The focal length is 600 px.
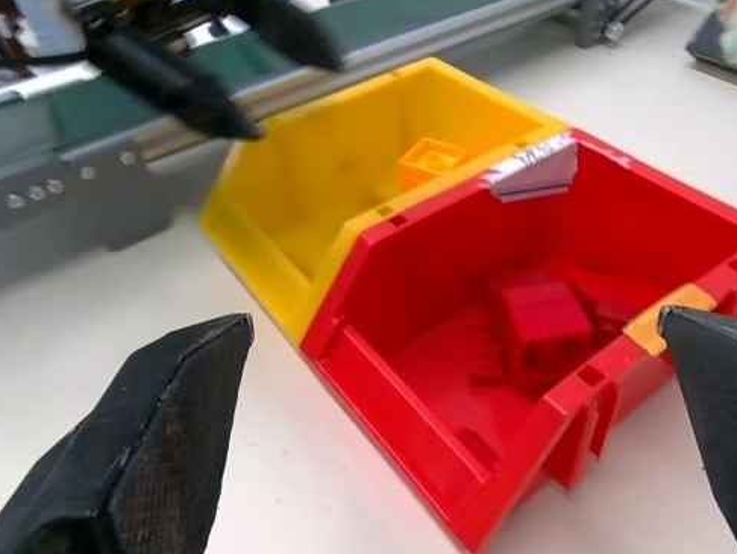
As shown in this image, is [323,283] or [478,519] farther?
[323,283]

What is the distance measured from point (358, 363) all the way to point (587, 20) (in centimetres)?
45.8

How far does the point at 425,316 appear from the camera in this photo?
30.8 cm

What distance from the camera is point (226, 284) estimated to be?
36.3 centimetres

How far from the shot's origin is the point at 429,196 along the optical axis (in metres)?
0.282

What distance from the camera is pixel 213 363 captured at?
0.280 feet

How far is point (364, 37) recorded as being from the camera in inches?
17.53

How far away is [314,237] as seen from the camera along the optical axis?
0.382 metres

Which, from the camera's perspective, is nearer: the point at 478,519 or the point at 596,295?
the point at 478,519

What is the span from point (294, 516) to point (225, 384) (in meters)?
0.189

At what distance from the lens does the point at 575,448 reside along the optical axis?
222 millimetres

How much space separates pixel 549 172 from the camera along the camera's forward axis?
306mm

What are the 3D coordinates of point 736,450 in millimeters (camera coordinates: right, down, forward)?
(50, 23, 78)

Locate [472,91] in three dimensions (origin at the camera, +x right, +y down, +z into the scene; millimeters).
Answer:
(62, -110, 354)

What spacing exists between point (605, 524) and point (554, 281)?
0.108 metres

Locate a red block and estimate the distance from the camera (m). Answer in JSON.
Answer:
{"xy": [540, 322], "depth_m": 0.266}

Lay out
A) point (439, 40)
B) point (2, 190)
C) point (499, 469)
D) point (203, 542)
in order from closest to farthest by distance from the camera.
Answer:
1. point (203, 542)
2. point (499, 469)
3. point (2, 190)
4. point (439, 40)

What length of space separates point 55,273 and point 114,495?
36.7cm
